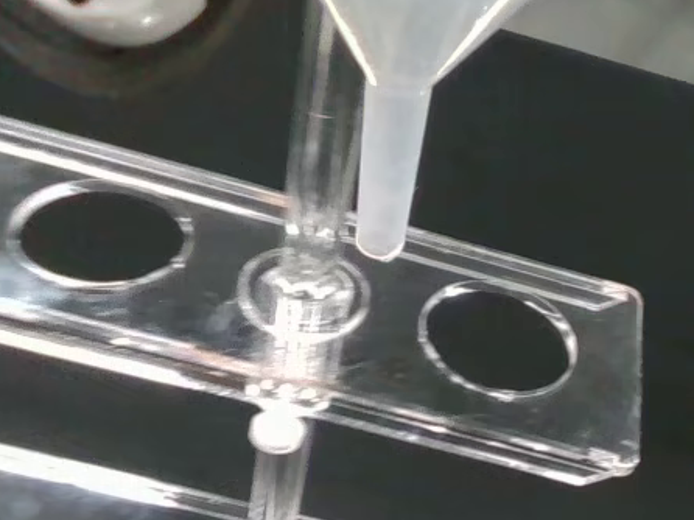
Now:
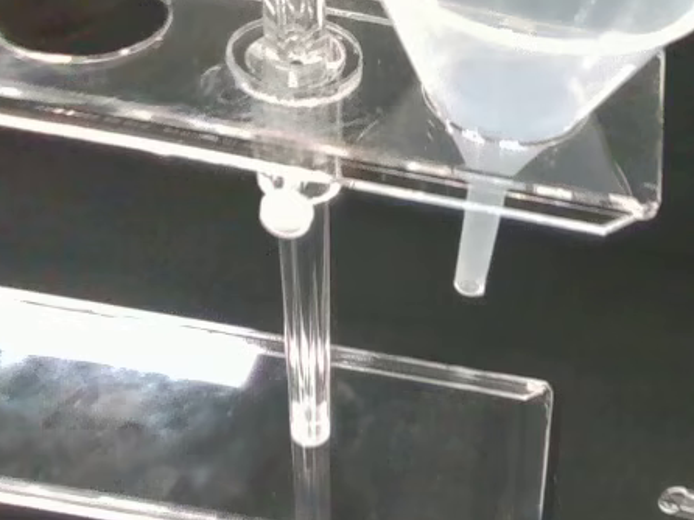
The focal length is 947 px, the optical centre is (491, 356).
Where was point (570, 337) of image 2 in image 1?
[524, 514]
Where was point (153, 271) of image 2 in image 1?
[115, 423]
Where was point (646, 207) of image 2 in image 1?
[624, 466]
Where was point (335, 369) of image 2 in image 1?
out of view
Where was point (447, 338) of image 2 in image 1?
[404, 509]
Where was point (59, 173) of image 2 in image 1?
hidden
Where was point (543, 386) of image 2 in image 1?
out of view
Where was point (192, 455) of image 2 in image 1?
out of view
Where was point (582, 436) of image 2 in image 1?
out of view
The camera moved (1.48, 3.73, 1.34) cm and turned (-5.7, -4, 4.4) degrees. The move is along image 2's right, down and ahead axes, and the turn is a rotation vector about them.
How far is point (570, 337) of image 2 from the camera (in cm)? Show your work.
Match in image 1: (524, 514)
Lens distortion: small
With the camera's turn undone = (524, 514) rotated by (5.7, 4, -4.4) degrees = (598, 414)
Shift in y = 414 - 337 = 77 px
Pixels from centre = 414 - 356 = 58 px
Depth = (focal length × move down - pixels from centre × move ahead) / shift = (947 × 3.73 - 58 × 1.34) / 77 = (3532.31 - 77.72) / 77 = 3454.59 / 77 = 44.9 cm
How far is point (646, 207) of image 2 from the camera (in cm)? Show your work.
Match in image 1: (624, 466)
Lens distortion: small
With the camera's turn undone = (624, 466) rotated by (5.7, 4, -4.4) degrees = (696, 359)
Shift in y = 359 - 207 = 152 px
Pixels from centre = 359 - 356 = 3 px
Depth = (focal length × move down - pixels from centre × move ahead) / shift = (947 × 3.73 - 3 × 1.34) / 152 = (3532.31 - 4.02) / 152 = 3528.29 / 152 = 23.2 cm
